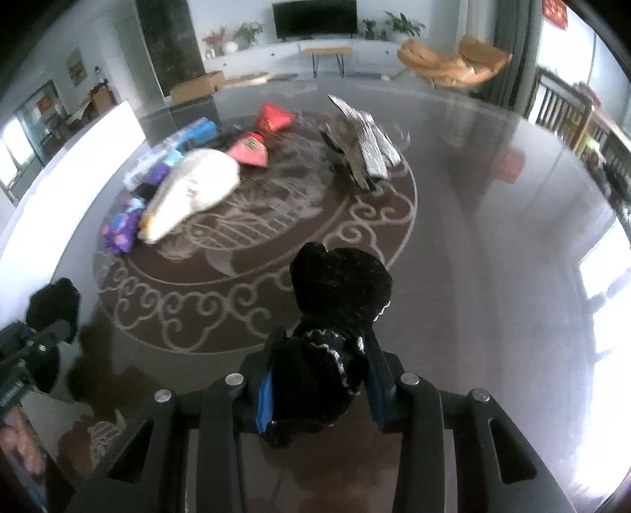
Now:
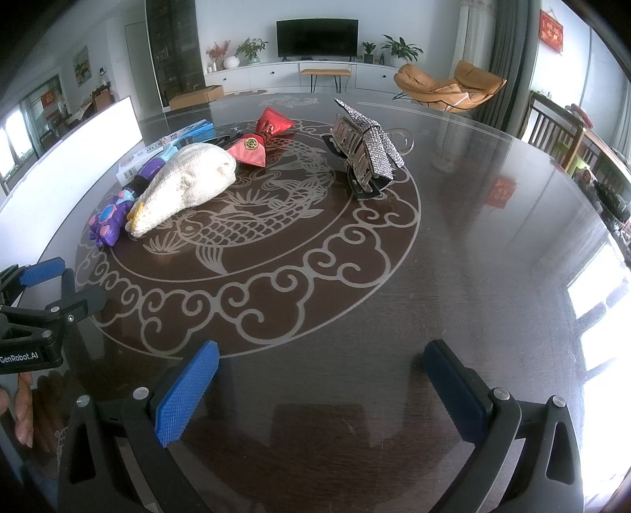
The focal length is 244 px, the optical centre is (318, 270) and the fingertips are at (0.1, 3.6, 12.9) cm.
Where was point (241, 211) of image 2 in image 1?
[246, 213]
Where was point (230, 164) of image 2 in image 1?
[232, 168]
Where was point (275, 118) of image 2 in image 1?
[274, 112]
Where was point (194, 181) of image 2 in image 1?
[199, 188]
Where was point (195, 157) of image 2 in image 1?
[198, 164]
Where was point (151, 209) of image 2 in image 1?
[161, 218]
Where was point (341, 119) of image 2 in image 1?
[336, 117]
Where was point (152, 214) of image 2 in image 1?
[162, 222]
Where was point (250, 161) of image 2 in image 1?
[251, 161]
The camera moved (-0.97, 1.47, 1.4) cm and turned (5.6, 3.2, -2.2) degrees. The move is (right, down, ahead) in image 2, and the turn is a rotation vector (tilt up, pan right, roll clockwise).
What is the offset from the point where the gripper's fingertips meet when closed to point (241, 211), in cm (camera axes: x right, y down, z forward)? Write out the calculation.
In image 1: (246, 213)
Lens distortion: small
Without the rotation = (246, 213) rotated by (-5.6, -3.2, 2.2) degrees = (234, 234)
Parallax in y = 234 − 211 = 23 px
Pixels from centre = 234 − 270 = -36 px
Depth = (focal length × move down − pixels from centre × move ahead) / parallax = (244 × 1.47 − (-36) × 1.4) / 23 = (358.68 − (-50.4)) / 23 = 409.08 / 23 = 17.8 cm
Right of the camera ≈ -5.9 cm
Down from the camera ≈ -4.6 cm
From the fingertips = (right, down, depth) − fingertips = (-5.9, -4.6, 17.8) − (0.1, 3.6, 12.9) = (-6.0, -8.2, 4.9) cm
Between the fingers? no
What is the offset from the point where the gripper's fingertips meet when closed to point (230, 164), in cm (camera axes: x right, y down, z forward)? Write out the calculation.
In image 1: (232, 168)
Lens distortion: significant, but it mostly cancels in the depth
Without the rotation = (232, 168) rotated by (-5.6, -3.2, 2.2) degrees = (223, 190)
Parallax in y = 190 − 164 = 26 px
Pixels from centre = 190 − 270 = -80 px
Depth = (focal length × move down − pixels from centre × move ahead) / parallax = (244 × 1.47 − (-80) × 1.4) / 26 = (358.68 − (-112)) / 26 = 470.68 / 26 = 18.1 cm
Right of the camera ≈ -7.4 cm
Down from the camera ≈ -8.9 cm
From the fingertips = (right, down, depth) − fingertips = (-7.4, -8.9, 18.1) − (0.1, 3.6, 12.9) = (-7.5, -12.5, 5.2) cm
Between the fingers? no
